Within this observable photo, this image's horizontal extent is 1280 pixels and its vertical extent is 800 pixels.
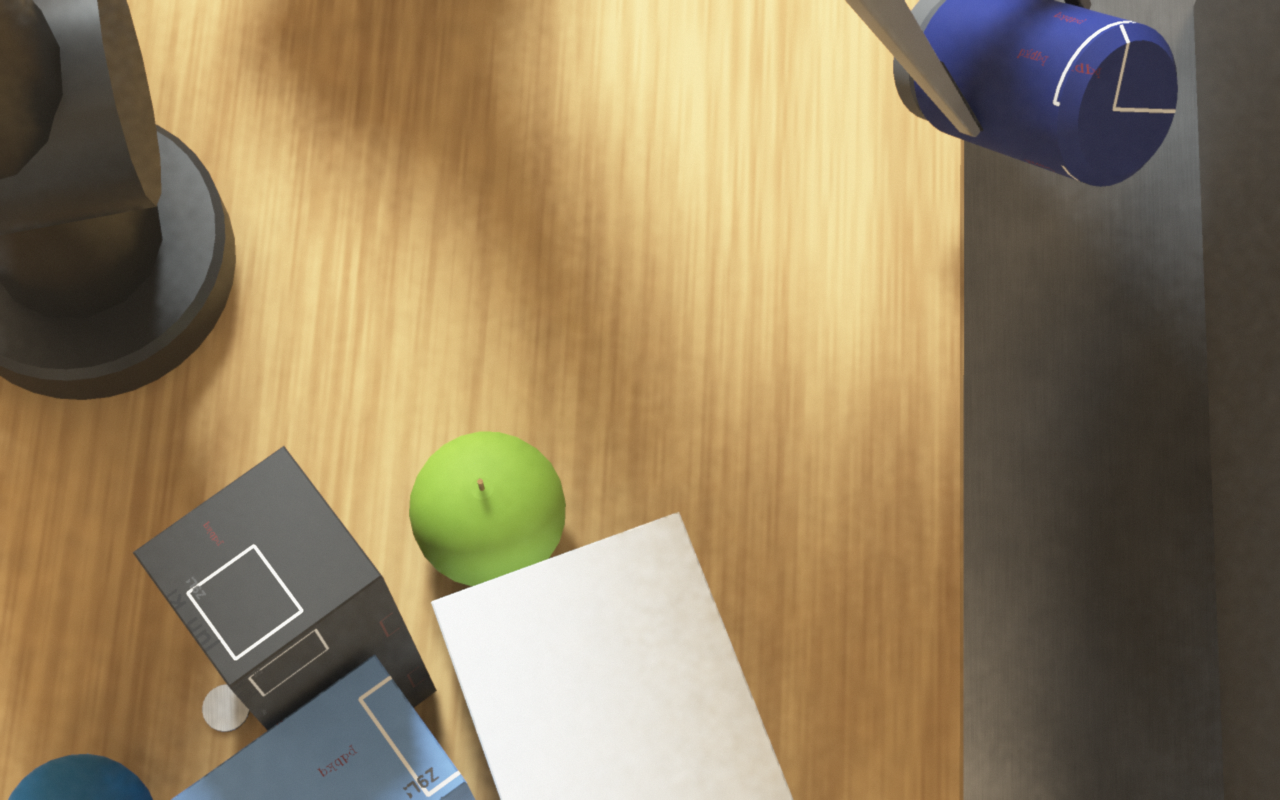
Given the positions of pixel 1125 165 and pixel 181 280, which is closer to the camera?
pixel 1125 165

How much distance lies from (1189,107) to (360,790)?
137.0 cm

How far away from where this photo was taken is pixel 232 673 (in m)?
0.798

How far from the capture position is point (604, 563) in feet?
3.130

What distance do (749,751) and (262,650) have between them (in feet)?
0.750

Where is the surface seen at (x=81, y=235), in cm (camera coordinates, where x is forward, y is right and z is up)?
(95.4, -24.1, 7.1)

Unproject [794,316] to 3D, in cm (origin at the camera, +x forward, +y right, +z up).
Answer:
(105.8, 7.4, 4.0)

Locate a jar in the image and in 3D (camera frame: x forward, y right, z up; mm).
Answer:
(1051, 84), at (924, 172, 132)

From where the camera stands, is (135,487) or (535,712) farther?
(135,487)

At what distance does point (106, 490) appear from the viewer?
3.390 feet

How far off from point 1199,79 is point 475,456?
1.220m

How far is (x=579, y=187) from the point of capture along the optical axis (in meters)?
1.082

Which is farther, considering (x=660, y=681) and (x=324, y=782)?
(x=660, y=681)

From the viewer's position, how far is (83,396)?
104.0 cm

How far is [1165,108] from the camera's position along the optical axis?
3.114ft

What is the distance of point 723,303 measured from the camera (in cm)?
106.1

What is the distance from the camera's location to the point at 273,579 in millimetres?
810

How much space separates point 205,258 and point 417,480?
0.154 m
